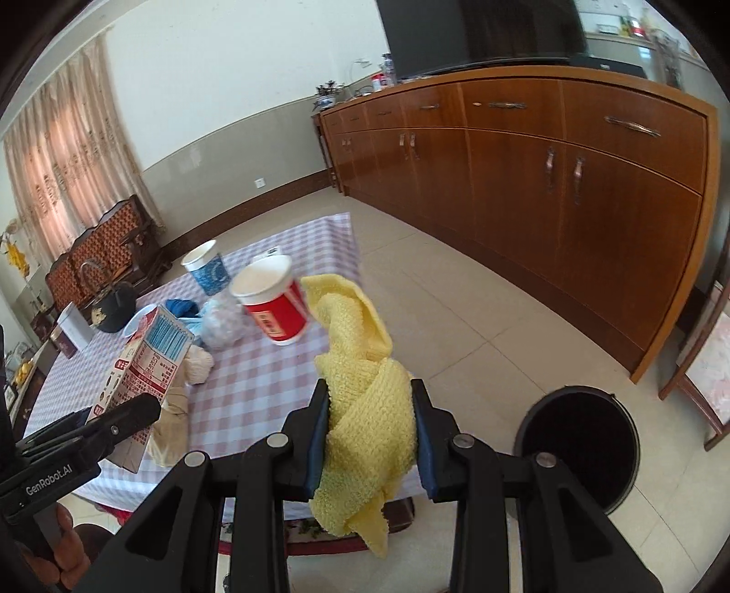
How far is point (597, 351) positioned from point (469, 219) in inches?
26.61

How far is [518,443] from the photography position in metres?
0.34

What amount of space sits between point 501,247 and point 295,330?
866 mm

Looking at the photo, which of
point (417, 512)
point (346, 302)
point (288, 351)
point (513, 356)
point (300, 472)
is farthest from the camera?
point (513, 356)

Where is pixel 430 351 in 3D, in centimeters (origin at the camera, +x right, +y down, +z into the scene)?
(18.4, 10.9, 81.9)

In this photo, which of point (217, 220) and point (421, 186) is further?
point (217, 220)

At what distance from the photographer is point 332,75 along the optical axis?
194.9 centimetres

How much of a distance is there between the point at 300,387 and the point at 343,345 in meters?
0.14

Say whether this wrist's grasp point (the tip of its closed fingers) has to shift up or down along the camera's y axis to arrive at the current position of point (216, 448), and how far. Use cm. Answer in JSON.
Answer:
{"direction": "down", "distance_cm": 8.7}

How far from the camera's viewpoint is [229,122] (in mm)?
1860

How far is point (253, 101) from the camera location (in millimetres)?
1840

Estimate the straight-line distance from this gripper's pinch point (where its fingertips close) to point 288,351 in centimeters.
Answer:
18.0

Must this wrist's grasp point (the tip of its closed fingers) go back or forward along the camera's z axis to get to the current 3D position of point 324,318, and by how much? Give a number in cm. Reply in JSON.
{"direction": "forward", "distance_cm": 2.8}

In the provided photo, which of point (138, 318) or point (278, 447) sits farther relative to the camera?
point (138, 318)

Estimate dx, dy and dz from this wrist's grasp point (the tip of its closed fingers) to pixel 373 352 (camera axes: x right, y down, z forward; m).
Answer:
(0.002, -0.019, 0.000)

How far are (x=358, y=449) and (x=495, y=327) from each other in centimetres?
83.8

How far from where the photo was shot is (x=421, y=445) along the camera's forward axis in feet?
0.29

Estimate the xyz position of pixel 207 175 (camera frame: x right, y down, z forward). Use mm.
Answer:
(-1477, -1276, 2036)

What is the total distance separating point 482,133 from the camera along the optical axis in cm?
69.8

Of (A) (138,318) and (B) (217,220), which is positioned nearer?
(A) (138,318)

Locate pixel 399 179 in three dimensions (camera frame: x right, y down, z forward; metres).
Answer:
(0.163, -0.692, 1.323)

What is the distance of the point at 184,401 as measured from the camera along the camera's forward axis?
242 millimetres

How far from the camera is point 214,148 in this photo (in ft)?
6.31

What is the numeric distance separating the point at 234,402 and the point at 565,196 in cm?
82.4

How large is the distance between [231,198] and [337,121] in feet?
4.31

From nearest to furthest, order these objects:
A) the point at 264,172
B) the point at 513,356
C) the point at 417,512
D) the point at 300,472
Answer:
the point at 300,472, the point at 417,512, the point at 513,356, the point at 264,172

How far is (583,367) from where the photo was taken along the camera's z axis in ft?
2.03
